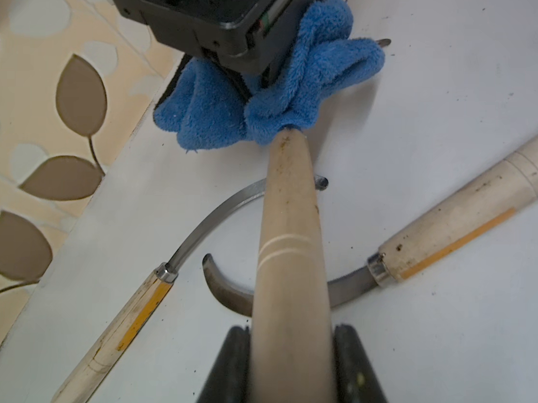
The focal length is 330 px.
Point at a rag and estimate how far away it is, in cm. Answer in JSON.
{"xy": [311, 80], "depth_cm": 17.9}
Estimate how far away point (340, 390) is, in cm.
7.1
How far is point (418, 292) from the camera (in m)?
0.172
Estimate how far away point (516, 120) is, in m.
0.187
